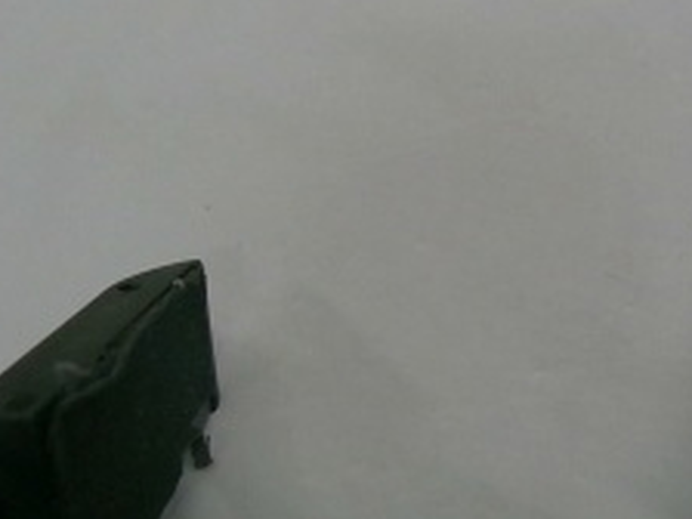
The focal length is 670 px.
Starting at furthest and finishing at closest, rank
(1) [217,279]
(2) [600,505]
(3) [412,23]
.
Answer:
(3) [412,23], (1) [217,279], (2) [600,505]

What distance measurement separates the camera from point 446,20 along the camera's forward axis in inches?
5.51

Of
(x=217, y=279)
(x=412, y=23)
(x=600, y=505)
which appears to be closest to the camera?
(x=600, y=505)

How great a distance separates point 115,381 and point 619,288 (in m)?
0.079

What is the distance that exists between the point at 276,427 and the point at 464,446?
0.096ft

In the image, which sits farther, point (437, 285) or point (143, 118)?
point (143, 118)

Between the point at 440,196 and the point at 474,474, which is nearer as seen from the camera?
the point at 474,474

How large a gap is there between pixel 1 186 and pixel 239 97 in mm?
46

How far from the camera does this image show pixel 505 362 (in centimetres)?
10.6

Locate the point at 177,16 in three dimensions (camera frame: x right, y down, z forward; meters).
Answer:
(-0.035, -0.051, 0.148)

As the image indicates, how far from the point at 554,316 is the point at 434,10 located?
73 mm

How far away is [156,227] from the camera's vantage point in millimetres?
125

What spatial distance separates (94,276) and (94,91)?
0.041m

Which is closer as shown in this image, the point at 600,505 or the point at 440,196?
the point at 600,505

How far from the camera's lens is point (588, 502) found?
95 millimetres

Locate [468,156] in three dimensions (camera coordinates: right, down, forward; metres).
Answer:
(0.023, -0.019, 0.124)

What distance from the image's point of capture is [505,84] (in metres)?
0.131

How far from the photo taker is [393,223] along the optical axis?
0.393 feet

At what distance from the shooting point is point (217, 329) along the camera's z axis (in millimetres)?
115

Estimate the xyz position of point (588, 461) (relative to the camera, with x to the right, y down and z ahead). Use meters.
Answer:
(0.037, 0.031, 0.098)

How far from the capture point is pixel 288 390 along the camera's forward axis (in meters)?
0.109

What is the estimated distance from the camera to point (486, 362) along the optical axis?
10.7 cm
